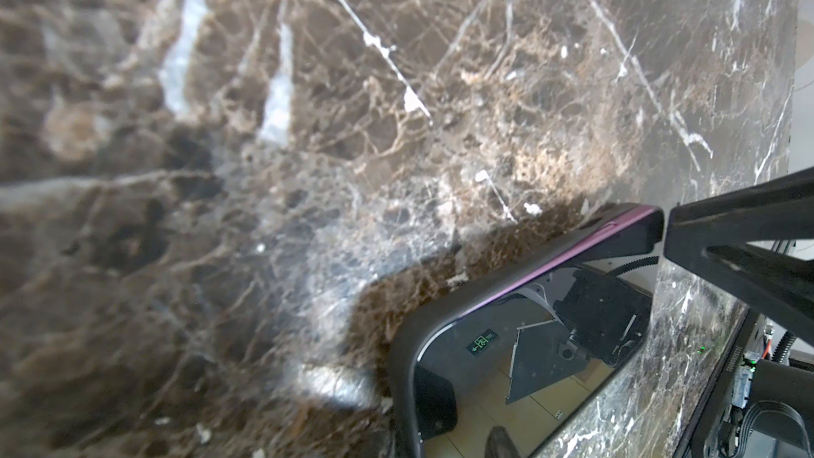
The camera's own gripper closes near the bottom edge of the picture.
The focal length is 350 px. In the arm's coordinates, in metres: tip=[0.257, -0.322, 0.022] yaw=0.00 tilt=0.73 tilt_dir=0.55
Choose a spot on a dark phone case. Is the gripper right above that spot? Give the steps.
Dark phone case: at (404, 369)
Where the gripper would land: (435, 451)
Gap right in the picture ≈ -0.009 m
Gap up in the picture ≈ 0.025 m
Picture right, in the arm's axes = (cos(yaw), sin(yaw)) = (cos(0.00), sin(0.00)) = (1.000, 0.000)
Picture up, in the arm's axes = (-sin(yaw), cos(yaw)) = (0.000, 1.000)
Move = gap right · picture right + gap up · picture up = -0.009 · (1.000, 0.000) + 0.025 · (0.000, 1.000) = (-0.009, 0.025) m
Goal = tip + move = (0.257, -0.322) + (-0.009, 0.025) = (0.248, -0.297) m
Distance to move = √((-0.009)² + 0.025²) = 0.027 m
Lined up (within 0.02 m)? 0.027 ≥ 0.02, so no
